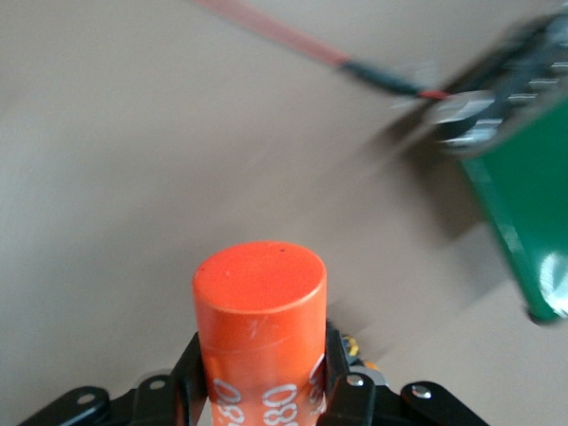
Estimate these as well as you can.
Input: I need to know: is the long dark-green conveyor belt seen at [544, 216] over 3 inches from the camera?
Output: Yes
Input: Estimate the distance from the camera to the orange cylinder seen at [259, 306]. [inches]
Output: 4.4
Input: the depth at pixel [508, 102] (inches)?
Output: 7.7
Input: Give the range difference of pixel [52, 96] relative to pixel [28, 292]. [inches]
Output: -1.5
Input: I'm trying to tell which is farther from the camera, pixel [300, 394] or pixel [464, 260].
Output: pixel [464, 260]
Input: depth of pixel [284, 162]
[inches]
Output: 9.8
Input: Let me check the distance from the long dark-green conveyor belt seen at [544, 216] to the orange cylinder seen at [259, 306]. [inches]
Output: 7.9
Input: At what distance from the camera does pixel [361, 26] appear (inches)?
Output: 8.9
